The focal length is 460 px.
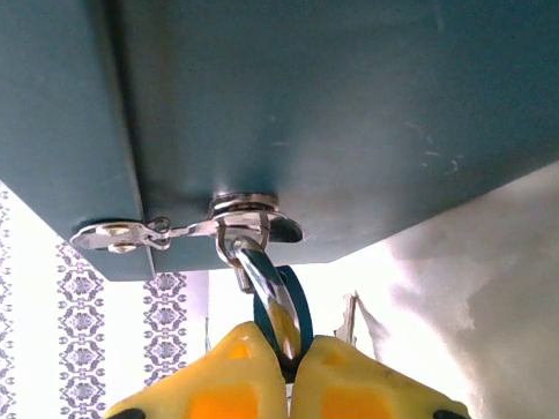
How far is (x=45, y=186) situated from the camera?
2.59 inches

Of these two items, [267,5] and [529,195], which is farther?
[529,195]

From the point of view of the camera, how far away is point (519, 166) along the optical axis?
0.231ft

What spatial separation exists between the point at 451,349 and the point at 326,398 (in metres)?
0.038

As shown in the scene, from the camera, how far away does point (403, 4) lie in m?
0.036

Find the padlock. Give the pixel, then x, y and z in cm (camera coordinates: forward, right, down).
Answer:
(298, 311), at (9.0, 0.4, 2.0)

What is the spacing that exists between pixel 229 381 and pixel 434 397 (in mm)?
32

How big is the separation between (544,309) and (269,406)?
0.148ft

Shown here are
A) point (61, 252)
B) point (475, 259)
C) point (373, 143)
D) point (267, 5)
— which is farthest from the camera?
point (61, 252)

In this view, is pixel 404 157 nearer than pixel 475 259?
Yes

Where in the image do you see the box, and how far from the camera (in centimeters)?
[382, 80], 4.6 centimeters

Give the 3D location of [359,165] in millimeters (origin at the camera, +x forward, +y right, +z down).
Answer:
(69, 12, -7)

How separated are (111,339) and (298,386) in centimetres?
77.2

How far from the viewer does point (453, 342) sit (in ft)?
0.311

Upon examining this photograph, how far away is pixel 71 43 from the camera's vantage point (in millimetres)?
38

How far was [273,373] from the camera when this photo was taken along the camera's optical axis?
0.246 ft

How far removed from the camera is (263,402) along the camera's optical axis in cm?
6.8

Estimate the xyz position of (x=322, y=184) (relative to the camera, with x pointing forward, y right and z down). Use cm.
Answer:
(7.6, 0.7, -0.4)

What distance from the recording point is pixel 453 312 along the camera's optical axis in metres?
0.095
